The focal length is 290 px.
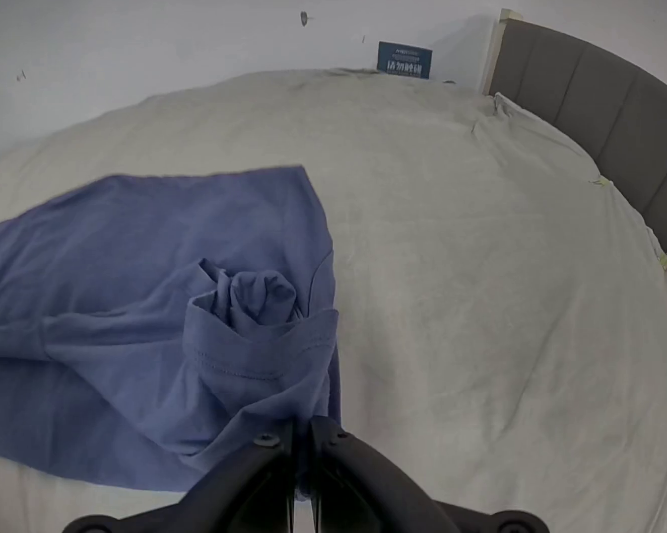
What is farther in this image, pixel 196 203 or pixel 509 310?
pixel 196 203

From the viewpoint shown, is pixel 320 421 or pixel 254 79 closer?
pixel 320 421

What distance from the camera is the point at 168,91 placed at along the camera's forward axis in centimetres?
67.0

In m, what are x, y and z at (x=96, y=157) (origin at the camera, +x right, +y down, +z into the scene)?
(-0.394, -0.201, 0.355)

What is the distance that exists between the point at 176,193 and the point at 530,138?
0.62 meters

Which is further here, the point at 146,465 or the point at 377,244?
the point at 377,244

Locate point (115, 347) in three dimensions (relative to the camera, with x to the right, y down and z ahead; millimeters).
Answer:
(-144, 51, 147)

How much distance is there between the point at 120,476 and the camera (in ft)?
0.35

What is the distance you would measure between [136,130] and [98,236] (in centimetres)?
34.7

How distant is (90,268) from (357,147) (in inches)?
12.95

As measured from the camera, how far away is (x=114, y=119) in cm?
51.9

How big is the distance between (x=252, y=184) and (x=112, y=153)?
327mm

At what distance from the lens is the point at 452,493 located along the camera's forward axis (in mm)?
124

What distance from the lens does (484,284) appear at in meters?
0.22

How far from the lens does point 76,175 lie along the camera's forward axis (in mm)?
318

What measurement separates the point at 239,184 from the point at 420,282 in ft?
0.59

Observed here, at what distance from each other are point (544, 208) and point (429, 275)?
22.9 centimetres

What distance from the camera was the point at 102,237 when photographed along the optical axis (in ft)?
0.69

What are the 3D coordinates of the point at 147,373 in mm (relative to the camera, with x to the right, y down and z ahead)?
(-111, 63, 139)

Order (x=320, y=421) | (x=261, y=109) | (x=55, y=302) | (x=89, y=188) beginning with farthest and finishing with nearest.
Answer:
(x=261, y=109), (x=89, y=188), (x=55, y=302), (x=320, y=421)

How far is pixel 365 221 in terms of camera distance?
25.7cm

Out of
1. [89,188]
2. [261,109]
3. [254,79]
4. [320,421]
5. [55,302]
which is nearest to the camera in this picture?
[320,421]

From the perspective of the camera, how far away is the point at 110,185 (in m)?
0.25
